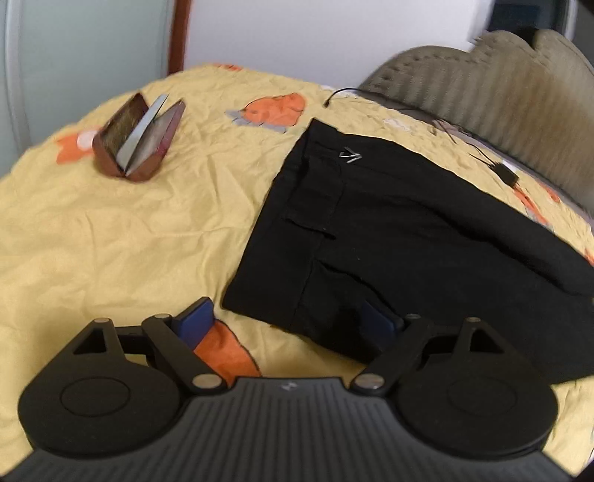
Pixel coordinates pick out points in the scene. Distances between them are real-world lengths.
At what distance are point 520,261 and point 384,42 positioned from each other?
0.976m

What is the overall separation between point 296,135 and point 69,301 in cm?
33.1

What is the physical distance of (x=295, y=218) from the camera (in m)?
0.217

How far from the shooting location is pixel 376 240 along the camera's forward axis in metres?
0.222

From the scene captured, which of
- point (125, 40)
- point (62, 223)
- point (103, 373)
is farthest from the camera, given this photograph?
point (125, 40)

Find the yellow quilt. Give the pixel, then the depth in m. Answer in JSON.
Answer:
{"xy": [111, 230], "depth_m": 0.174}

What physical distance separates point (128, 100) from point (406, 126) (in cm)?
55.9

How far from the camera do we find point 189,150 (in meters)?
0.276

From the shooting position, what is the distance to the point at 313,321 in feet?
0.518

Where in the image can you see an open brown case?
[143, 141]

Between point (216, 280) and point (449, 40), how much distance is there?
48.75 inches

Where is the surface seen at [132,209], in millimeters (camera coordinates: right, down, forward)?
(-123, -20, 195)

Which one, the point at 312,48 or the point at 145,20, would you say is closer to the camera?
the point at 145,20

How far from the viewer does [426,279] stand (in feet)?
0.657

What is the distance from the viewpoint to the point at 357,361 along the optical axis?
0.482ft

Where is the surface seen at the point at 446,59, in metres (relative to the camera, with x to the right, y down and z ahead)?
(0.630, -0.698, 0.796)

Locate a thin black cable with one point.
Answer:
(487, 157)

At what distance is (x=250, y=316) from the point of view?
0.509 ft

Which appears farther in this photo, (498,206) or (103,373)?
(498,206)

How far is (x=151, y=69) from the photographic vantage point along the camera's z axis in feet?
2.793
